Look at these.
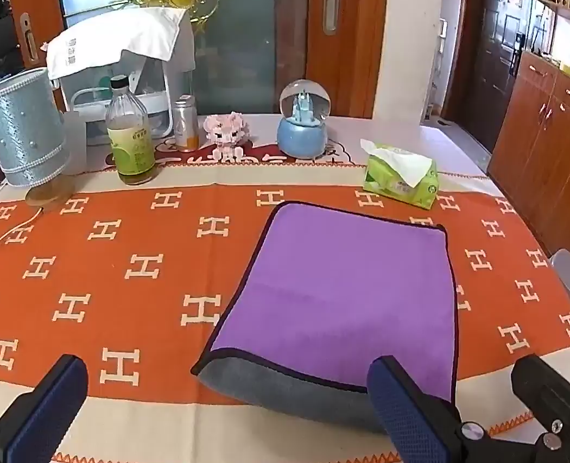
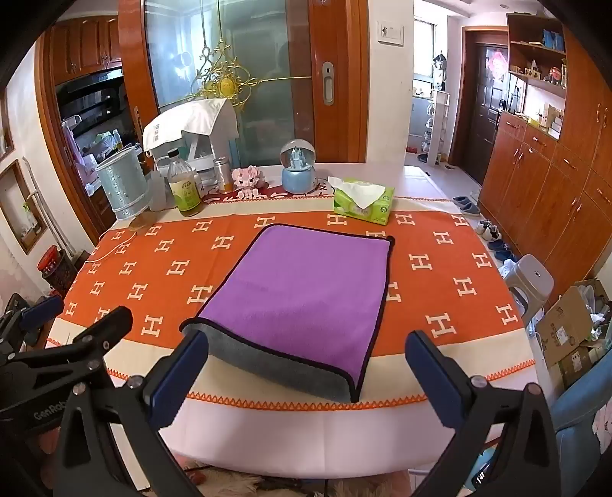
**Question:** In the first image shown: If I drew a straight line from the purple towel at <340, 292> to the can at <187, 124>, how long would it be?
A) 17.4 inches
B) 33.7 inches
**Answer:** A

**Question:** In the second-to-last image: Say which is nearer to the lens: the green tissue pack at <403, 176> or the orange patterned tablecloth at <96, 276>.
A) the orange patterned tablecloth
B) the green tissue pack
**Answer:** A

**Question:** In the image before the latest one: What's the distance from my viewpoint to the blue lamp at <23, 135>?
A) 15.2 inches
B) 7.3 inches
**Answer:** A

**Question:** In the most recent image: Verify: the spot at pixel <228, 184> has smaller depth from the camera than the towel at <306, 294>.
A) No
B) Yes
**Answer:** A

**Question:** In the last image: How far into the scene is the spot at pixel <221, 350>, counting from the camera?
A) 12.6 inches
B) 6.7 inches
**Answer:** A

